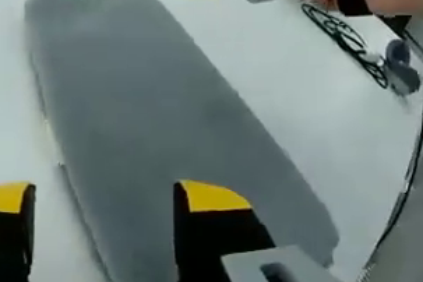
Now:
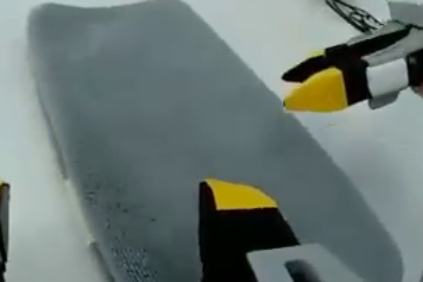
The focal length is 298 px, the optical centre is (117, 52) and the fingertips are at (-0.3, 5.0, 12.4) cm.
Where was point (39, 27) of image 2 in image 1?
[36, 16]
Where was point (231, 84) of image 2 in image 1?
[193, 76]
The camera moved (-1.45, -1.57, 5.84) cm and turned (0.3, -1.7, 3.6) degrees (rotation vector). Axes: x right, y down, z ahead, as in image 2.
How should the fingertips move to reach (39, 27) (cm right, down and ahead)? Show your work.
Match in image 1: (36, 16)
Lens distortion: small
Without the rotation = (36, 16) rotated by (-0.3, 1.7, -3.6) degrees = (43, 23)
Parallax in x = 43 - 39 = 4 px, too small to triangulate
Estimated depth ≈ 25.8 cm
Right of the camera ≈ -6.9 cm
Down from the camera ≈ -2.2 cm
From the fingertips = (right, down, depth) - fingertips = (-6.9, -2.2, 25.8) - (-0.3, 5.0, 12.4) = (-6.6, -7.2, 13.4) cm
If I closed now, would that point be between the fingertips? no
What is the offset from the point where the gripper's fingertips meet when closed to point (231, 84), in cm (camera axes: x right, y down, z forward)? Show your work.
Match in image 1: (193, 76)
Lens distortion: too large to triangulate
Estimated depth ≈ 24.8 cm
Right of the camera ≈ 10.0 cm
Down from the camera ≈ 2.8 cm
From the fingertips = (right, down, depth) - fingertips = (10.0, 2.8, 24.8) - (-0.3, 5.0, 12.4) = (10.3, -2.2, 12.4) cm
If I closed now, would that point be between the fingertips? no
